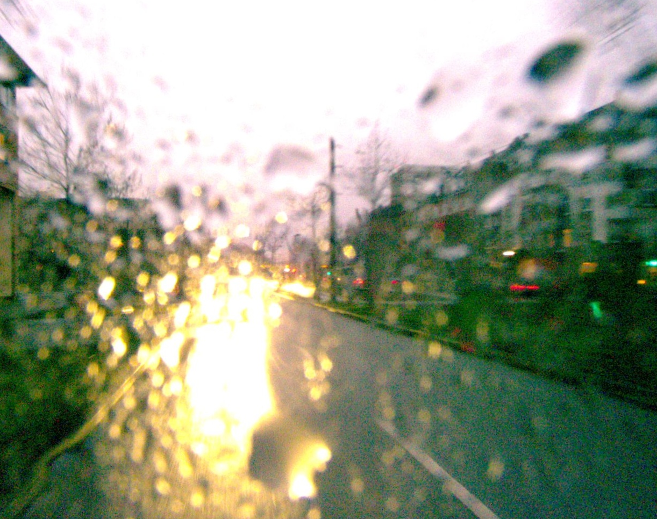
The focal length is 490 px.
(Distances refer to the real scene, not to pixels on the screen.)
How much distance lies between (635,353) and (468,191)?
240ft

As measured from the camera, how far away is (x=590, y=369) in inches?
312

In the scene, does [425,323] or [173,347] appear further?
[425,323]

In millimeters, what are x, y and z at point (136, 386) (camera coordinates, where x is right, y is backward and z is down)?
(-3081, -7286, 2010)

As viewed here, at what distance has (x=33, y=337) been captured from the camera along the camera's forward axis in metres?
11.8

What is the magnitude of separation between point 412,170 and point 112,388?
15656 millimetres

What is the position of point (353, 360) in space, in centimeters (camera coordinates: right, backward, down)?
(39, -975, 199)

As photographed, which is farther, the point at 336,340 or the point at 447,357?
the point at 336,340

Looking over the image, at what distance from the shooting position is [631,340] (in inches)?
526

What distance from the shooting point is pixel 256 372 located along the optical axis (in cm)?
859

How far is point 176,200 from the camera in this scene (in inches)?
1238

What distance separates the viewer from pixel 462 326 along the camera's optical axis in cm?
1504

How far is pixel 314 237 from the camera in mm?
31824

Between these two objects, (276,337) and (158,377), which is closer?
(158,377)

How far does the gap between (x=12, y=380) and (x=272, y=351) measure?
539cm

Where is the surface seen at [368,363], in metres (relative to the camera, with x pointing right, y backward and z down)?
(0.65, -9.33, 1.96)

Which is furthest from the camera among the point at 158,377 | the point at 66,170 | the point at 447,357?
the point at 66,170

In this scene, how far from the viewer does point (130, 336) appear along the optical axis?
1293 centimetres

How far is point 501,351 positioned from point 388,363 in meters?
2.16

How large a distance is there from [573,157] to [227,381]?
59.2 meters

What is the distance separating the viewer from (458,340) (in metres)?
11.5

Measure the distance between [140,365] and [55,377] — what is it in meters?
1.57

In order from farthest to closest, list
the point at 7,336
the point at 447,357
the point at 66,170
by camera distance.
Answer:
the point at 66,170, the point at 7,336, the point at 447,357
